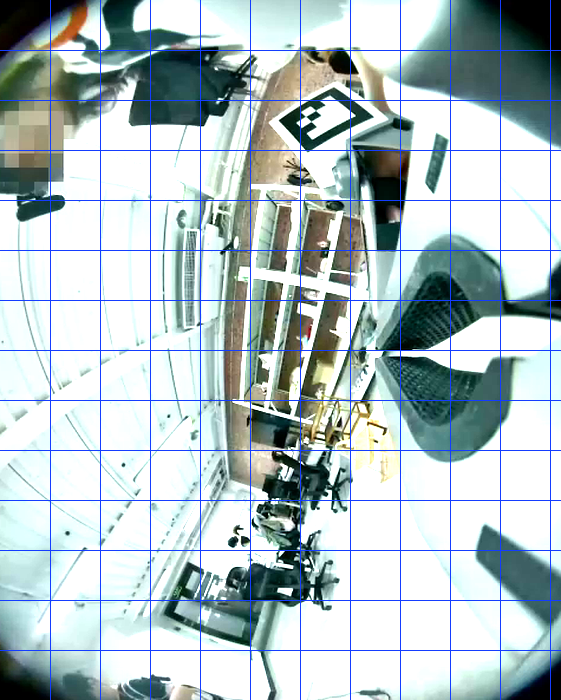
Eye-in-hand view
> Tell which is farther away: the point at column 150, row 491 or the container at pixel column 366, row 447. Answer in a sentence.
Between the point at column 150, row 491 and the container at pixel column 366, row 447, the more distant from the lens is the point at column 150, row 491.
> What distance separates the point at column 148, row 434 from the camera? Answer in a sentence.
The point at column 148, row 434 is at a depth of 210 cm.
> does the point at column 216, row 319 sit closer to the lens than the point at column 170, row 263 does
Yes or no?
No.
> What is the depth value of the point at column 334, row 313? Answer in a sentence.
Along the camera's viewing axis, the point at column 334, row 313 is 252 cm out.
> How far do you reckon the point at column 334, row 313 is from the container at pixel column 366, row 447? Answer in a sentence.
Taking depth into account, the point at column 334, row 313 and the container at pixel column 366, row 447 are 209 cm apart.
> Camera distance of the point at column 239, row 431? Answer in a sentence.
In this image, the depth of the point at column 239, row 431 is roughly 409 cm.
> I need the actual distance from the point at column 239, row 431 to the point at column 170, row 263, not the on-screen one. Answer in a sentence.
The point at column 239, row 431 and the point at column 170, row 263 are 376 cm apart.
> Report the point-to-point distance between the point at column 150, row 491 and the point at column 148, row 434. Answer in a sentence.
The Euclidean distance from the point at column 150, row 491 to the point at column 148, row 434 measures 115 cm.
